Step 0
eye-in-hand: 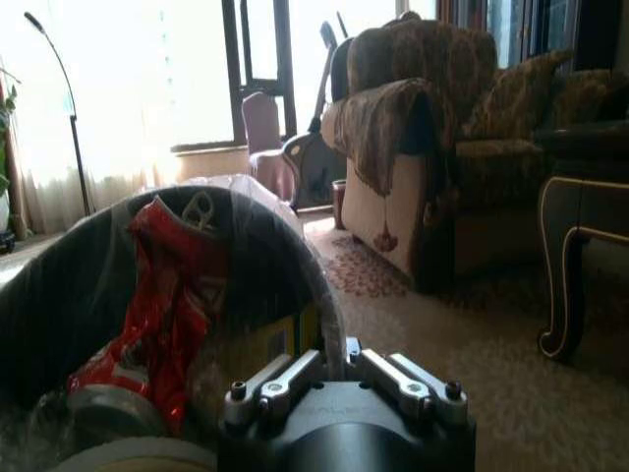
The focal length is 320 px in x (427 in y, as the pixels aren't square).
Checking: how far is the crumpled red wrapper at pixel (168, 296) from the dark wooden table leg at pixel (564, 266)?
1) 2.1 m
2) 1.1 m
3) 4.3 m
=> 2
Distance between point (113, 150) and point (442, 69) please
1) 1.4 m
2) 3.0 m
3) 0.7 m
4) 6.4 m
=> 2
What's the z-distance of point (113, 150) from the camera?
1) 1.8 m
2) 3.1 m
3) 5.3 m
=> 2
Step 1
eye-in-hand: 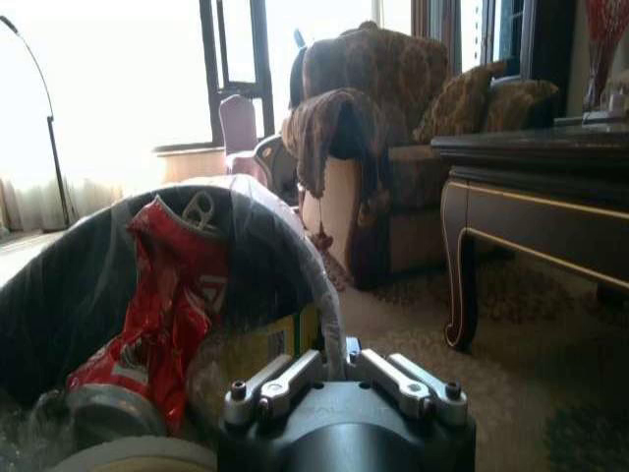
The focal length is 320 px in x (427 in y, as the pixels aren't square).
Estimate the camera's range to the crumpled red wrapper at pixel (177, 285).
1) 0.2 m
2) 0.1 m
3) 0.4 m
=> 1
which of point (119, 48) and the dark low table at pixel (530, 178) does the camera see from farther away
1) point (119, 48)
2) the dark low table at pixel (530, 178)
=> 1
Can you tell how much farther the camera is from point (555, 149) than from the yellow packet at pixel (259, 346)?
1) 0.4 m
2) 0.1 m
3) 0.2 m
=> 1
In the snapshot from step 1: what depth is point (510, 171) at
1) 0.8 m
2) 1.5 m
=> 1
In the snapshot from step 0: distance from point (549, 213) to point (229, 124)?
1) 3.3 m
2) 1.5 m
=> 1
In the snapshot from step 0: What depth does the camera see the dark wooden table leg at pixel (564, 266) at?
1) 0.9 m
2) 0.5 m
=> 1
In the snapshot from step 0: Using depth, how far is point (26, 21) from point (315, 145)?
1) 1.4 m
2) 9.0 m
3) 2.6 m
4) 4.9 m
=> 3
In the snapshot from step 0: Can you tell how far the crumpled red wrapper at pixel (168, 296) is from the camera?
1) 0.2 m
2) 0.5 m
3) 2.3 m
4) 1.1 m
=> 1
